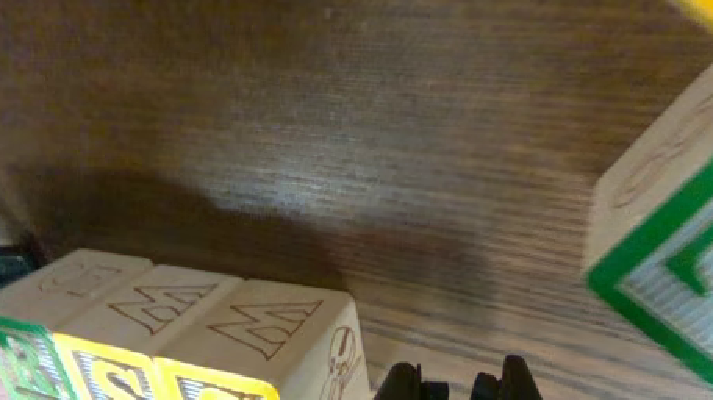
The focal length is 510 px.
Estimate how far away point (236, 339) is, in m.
0.104
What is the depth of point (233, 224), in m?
0.121
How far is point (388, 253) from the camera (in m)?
0.109
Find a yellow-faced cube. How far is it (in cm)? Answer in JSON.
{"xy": [265, 367], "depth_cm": 9.6}
